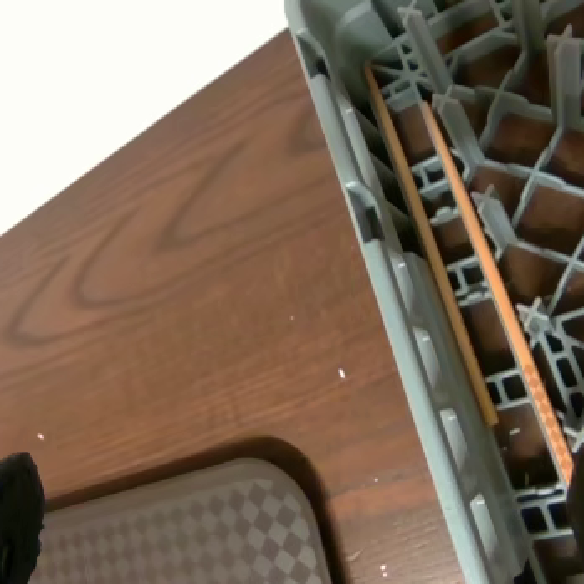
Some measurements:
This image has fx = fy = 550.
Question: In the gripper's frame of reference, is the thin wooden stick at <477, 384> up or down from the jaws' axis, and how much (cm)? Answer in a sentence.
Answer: The up/down offset of the thin wooden stick at <477, 384> from the tool axis, in the gripper's frame, is 9.5 cm down.

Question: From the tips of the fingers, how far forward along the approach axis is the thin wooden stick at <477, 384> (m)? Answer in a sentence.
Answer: In the pointing direction, the distance still to close between the jaws and the thin wooden stick at <477, 384> is 0.180 m.

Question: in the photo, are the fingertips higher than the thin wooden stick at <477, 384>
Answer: No.

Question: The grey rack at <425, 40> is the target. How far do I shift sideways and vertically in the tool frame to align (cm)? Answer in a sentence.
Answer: The in-plane displacement from the gripper axis to the grey rack at <425, 40> amounts to 6.8 cm right and 7.6 cm up.

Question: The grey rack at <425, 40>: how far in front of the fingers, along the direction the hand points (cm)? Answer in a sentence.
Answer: The fingertips would draw level with the grey rack at <425, 40> after a forward move of 24.4 cm.

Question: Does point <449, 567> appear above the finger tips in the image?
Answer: No.

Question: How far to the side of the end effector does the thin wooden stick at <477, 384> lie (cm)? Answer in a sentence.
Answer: Seen from the wrist camera, the thin wooden stick at <477, 384> is offset from the fingertips by 10.0 cm right.

